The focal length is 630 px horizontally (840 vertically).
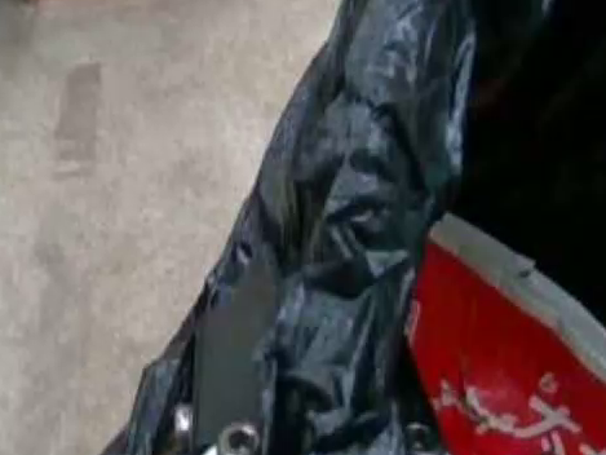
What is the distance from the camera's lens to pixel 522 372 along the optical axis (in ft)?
0.816

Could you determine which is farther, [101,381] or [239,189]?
[239,189]

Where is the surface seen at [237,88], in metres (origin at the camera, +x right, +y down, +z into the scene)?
(-0.086, -0.130, 0.798)

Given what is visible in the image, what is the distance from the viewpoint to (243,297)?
4.80 inches

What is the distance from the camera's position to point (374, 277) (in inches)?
4.12

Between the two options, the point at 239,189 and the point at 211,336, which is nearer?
the point at 211,336

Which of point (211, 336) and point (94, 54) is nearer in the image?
point (211, 336)

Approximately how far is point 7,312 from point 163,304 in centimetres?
14.2

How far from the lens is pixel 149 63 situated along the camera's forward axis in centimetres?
83.8

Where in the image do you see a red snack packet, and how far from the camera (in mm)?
(561, 398), 244 mm

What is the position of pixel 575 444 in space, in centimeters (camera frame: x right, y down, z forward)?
(10.0, 6.0, 24.2)

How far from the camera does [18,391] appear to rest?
0.480 metres

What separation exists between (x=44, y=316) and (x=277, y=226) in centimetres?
47.3

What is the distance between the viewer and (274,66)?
0.833 metres

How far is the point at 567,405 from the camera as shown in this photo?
0.798 ft

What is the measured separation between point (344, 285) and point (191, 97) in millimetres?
707

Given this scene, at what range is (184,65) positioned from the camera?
0.838 metres

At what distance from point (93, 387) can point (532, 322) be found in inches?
13.99
